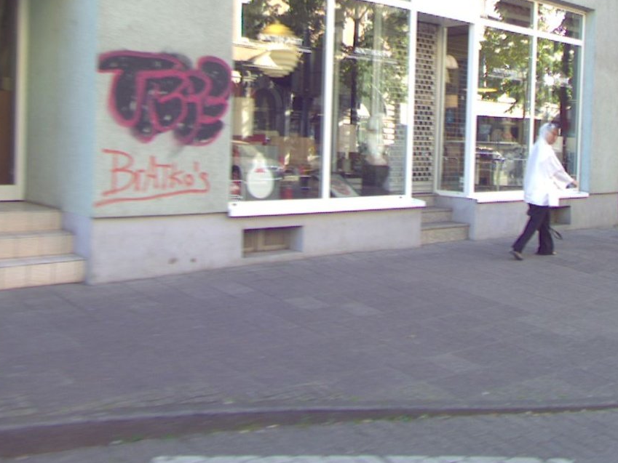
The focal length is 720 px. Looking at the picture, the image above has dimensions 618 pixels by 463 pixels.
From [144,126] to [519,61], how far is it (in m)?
7.19

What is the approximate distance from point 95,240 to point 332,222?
2629 millimetres

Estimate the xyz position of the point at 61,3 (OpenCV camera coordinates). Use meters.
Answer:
(-2.23, -1.97, 6.33)

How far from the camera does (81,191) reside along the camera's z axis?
20.2 ft

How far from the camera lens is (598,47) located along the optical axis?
10.9 metres

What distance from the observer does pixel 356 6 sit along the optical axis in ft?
30.0

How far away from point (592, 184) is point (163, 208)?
745 cm

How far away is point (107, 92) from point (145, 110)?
1.19 feet

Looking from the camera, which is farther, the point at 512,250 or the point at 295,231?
the point at 512,250

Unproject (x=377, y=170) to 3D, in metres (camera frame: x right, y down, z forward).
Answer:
(0.80, -0.70, 8.54)

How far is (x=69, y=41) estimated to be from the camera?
20.4 ft

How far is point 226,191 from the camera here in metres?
7.31

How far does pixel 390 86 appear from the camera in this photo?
10308mm

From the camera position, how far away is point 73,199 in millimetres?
6301

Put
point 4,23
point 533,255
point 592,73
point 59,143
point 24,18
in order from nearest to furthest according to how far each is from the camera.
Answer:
point 59,143 → point 24,18 → point 4,23 → point 533,255 → point 592,73

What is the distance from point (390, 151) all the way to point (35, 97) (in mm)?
5106

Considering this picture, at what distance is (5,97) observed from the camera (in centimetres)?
749

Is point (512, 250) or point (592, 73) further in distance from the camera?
point (592, 73)

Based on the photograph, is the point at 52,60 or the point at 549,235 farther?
the point at 549,235

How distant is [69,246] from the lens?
6.26m

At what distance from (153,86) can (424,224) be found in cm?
399

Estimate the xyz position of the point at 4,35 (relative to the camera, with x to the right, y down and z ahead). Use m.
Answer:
(-3.24, -2.00, 7.51)

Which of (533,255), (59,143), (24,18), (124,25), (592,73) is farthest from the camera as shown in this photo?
(592,73)
